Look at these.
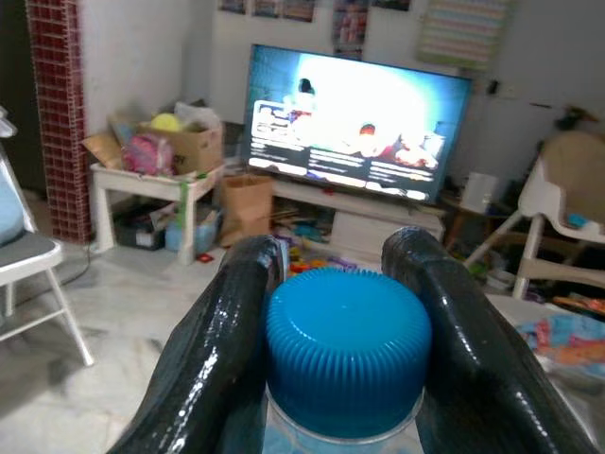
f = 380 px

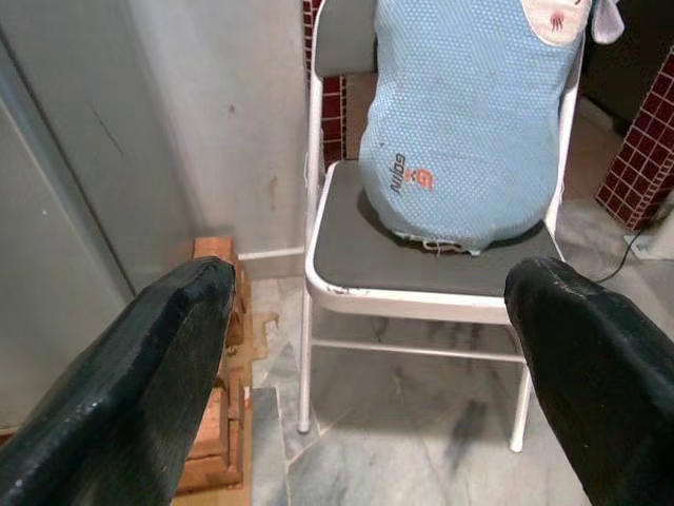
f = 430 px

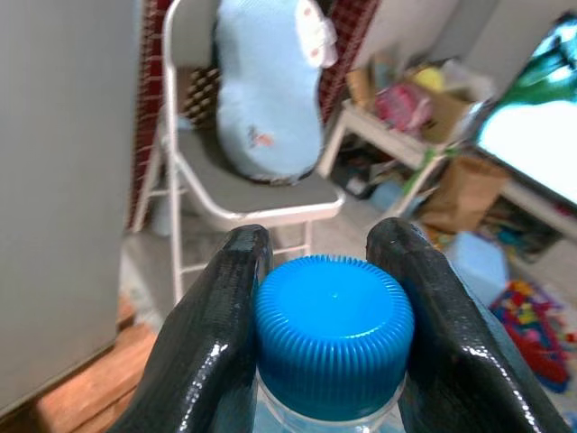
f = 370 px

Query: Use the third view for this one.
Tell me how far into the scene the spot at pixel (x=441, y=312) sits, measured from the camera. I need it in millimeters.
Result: ~63 mm.
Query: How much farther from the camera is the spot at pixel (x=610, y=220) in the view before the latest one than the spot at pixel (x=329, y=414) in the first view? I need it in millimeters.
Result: 1257 mm.
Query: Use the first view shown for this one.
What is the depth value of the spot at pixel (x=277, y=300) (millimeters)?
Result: ~72 mm.
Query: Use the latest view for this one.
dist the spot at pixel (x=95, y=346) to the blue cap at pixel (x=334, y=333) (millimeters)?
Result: ~684 mm.
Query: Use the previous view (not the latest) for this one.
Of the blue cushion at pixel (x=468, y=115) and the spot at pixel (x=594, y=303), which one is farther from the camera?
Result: The blue cushion at pixel (x=468, y=115).
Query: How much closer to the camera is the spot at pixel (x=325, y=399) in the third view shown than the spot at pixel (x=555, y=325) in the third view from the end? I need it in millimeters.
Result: 1227 mm.
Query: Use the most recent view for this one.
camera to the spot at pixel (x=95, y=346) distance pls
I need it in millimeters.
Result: ~620 mm.
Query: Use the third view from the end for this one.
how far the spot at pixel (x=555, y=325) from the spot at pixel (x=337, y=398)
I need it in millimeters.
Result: ~1529 mm.
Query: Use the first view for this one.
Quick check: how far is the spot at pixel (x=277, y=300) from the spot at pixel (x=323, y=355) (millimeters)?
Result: ~15 mm.
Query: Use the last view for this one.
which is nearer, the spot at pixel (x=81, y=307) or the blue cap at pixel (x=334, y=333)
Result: The blue cap at pixel (x=334, y=333).
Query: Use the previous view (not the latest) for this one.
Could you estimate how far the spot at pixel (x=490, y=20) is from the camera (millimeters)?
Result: ~577 mm.
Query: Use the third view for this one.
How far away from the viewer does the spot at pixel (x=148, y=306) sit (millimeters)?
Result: ~979 mm.
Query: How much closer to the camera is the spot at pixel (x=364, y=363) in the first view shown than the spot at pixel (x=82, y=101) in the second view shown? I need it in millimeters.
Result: 435 mm.
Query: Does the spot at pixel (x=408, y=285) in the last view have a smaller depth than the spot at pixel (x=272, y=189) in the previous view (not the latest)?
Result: Yes.
